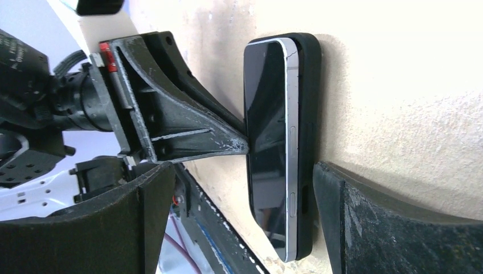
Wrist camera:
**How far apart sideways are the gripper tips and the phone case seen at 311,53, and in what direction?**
3.6 centimeters to the right, more or less.

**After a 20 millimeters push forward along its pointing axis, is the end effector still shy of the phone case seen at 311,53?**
yes

